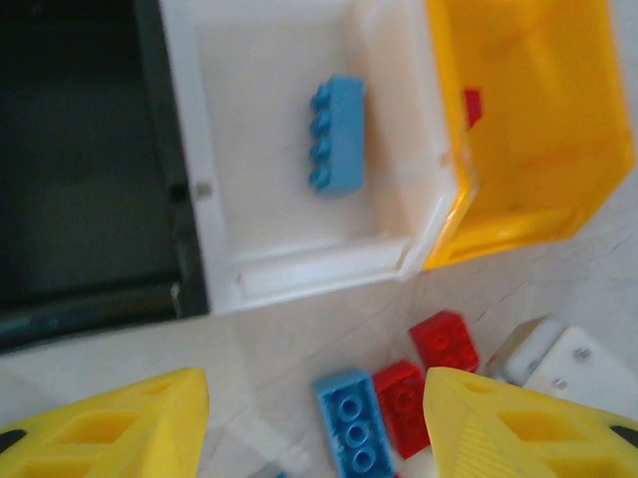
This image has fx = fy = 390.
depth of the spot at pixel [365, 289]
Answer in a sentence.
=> The spot at pixel [365, 289] sits about 10.1 inches away.
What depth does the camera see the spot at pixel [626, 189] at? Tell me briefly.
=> Close to 12.6 inches.
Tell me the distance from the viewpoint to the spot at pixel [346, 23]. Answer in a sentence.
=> The spot at pixel [346, 23] sits about 9.9 inches away.
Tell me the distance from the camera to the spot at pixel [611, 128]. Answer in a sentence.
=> The camera is 8.8 inches from the spot at pixel [611, 128].
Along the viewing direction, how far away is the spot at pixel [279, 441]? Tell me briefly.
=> Roughly 9.3 inches.
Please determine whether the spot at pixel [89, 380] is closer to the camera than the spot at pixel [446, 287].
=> Yes.
